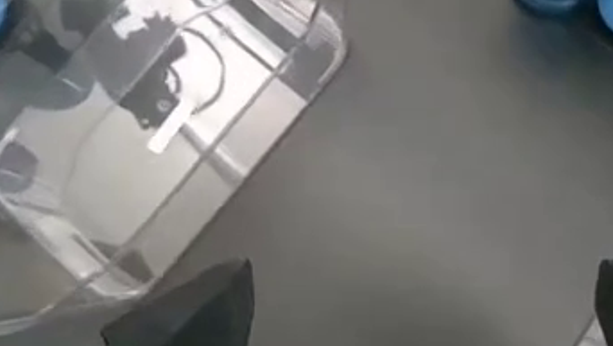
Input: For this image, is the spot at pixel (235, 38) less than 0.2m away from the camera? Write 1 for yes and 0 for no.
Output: 0
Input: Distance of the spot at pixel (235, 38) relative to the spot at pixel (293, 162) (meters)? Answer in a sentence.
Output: As the crow flies, the spot at pixel (293, 162) to the spot at pixel (235, 38) is 0.094m.
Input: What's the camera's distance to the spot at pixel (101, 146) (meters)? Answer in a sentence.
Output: From the lens, the spot at pixel (101, 146) is about 0.393m away.
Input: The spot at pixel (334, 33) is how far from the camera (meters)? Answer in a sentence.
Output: The estimated depth of the spot at pixel (334, 33) from the camera is 0.343m.
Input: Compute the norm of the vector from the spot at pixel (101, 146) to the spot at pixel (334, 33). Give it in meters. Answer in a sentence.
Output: The vector from the spot at pixel (101, 146) to the spot at pixel (334, 33) has a length of 0.169m.
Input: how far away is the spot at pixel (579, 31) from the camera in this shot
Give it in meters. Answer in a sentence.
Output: The estimated depth of the spot at pixel (579, 31) from the camera is 0.352m.
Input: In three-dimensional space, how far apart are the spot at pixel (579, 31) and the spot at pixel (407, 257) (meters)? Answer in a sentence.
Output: The direct distance between the spot at pixel (579, 31) and the spot at pixel (407, 257) works out to 0.180m.
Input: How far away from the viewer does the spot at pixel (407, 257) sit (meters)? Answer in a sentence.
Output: The range from the camera to the spot at pixel (407, 257) is 0.342m.
